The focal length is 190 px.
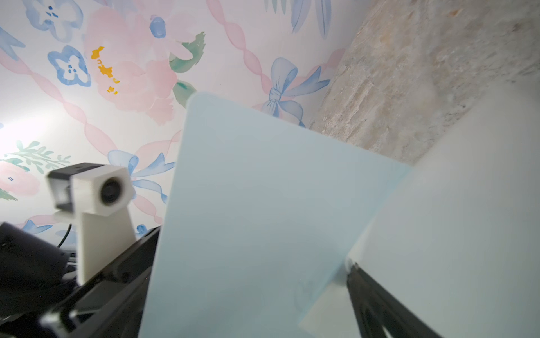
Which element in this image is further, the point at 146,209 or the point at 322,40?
the point at 146,209

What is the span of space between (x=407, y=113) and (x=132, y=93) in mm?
462

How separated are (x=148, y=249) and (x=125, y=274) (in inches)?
0.97

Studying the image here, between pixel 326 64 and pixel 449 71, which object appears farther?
pixel 326 64

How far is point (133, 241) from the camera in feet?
0.599

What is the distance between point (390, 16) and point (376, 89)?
0.338 ft

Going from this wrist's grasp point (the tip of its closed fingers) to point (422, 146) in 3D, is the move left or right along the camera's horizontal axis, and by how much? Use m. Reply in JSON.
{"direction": "right", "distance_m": 0.177}

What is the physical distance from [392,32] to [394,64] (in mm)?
52

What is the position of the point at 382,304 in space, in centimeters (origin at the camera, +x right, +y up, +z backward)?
(4.6, -4.6, -7.0)

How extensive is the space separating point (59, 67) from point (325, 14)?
19.88 inches

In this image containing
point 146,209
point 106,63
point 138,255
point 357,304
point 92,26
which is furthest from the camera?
point 146,209

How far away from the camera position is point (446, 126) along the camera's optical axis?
188 mm

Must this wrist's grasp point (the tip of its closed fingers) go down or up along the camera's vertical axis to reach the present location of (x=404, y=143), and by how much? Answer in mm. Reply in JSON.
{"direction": "up", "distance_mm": 79}

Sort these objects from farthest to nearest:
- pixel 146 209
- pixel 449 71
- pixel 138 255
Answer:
pixel 146 209 > pixel 449 71 > pixel 138 255

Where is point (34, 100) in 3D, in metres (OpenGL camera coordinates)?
(-0.417, 0.119, -0.351)

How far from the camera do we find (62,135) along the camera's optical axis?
39.1 centimetres

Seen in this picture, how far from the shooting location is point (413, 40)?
23.7 centimetres

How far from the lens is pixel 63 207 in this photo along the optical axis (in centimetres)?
13.5

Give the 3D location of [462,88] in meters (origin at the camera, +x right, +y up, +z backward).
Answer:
(0.198, 0.072, -0.183)

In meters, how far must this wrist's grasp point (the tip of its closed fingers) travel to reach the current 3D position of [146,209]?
0.545

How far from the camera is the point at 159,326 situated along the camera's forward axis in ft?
0.258

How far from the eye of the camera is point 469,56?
0.603 feet

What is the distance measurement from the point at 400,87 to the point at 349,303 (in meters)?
0.252

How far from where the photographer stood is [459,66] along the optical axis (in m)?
0.188

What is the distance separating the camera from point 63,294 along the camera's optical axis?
0.173m

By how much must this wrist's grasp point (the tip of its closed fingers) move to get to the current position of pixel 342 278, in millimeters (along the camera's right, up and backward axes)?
(44, -3, -5)

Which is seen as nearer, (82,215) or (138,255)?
(82,215)
